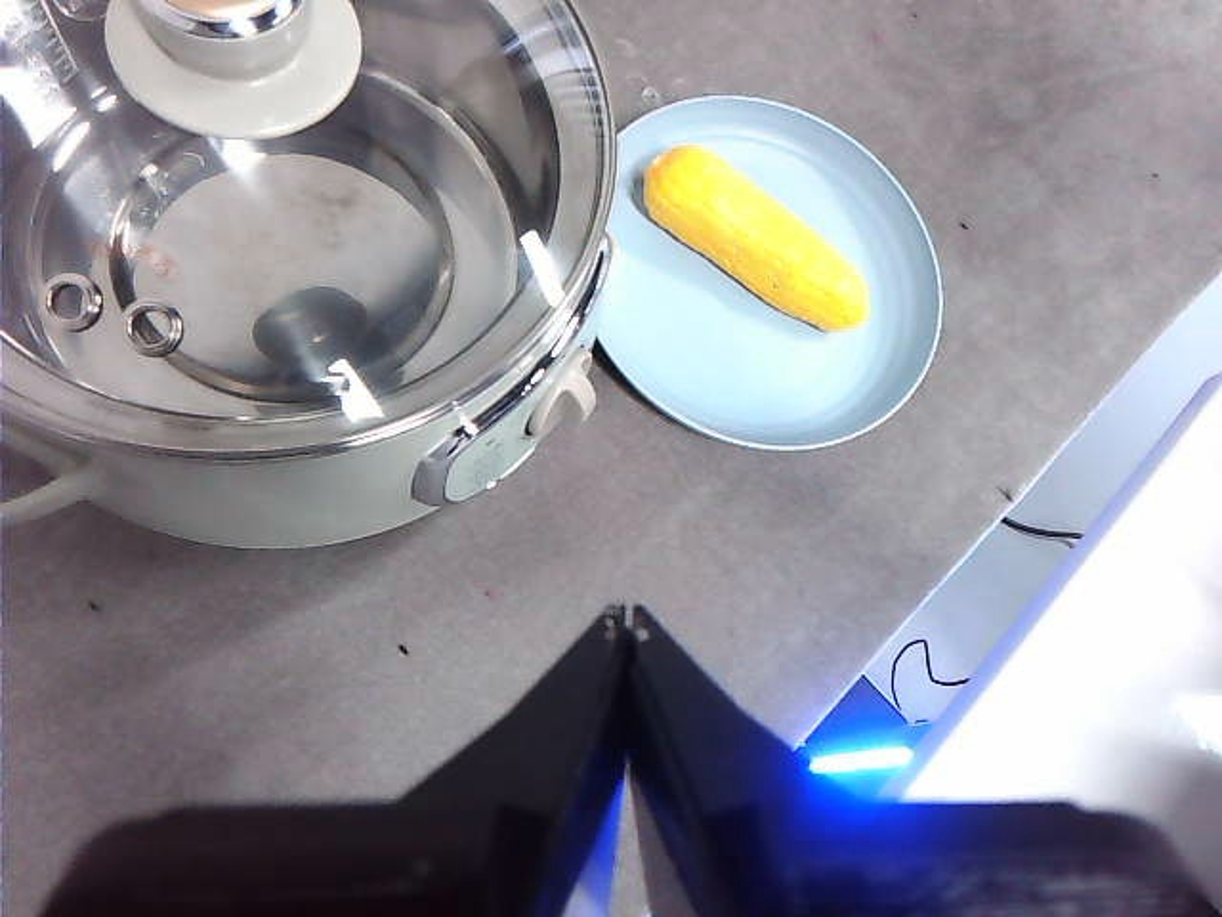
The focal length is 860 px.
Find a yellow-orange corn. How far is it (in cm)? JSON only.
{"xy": [751, 234], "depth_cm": 43.1}
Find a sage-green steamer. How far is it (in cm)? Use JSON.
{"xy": [308, 486], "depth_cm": 27.5}
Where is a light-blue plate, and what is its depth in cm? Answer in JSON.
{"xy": [764, 373], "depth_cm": 44.2}
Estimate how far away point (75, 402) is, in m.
0.248
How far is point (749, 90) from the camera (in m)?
0.502
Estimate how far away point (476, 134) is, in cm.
38.8
